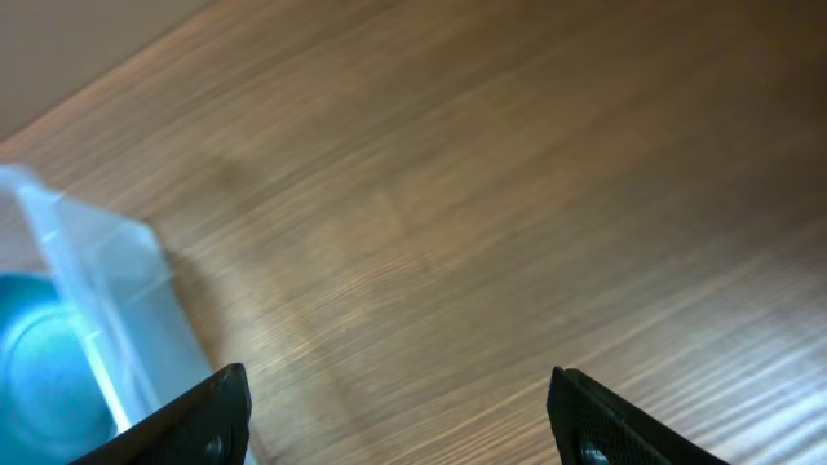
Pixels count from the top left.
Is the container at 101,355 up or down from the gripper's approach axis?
down

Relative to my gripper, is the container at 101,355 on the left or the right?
left

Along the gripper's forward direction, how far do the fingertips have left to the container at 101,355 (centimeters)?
around 14.3 centimetres

